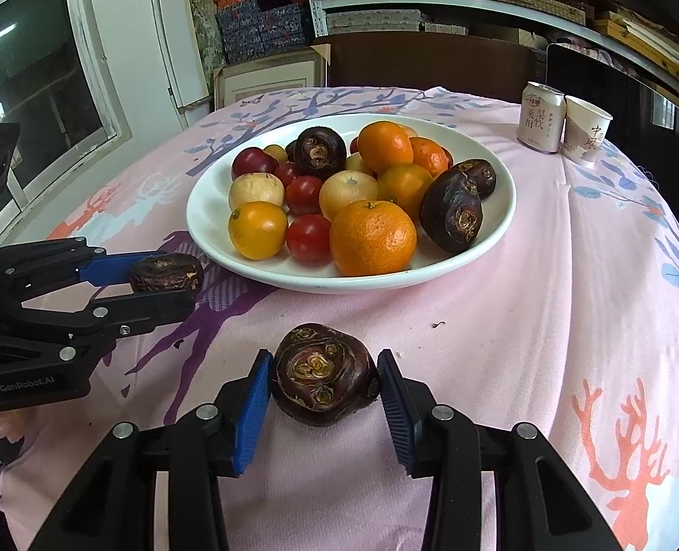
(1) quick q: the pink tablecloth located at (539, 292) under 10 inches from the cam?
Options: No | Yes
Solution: Yes
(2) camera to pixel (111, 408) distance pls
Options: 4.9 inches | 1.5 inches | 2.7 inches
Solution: 4.9 inches
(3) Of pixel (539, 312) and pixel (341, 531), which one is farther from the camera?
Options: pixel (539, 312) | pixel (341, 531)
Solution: pixel (539, 312)
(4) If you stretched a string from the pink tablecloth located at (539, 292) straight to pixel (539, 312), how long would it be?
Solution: 0.6 inches
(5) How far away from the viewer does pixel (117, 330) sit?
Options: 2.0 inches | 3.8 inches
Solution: 3.8 inches
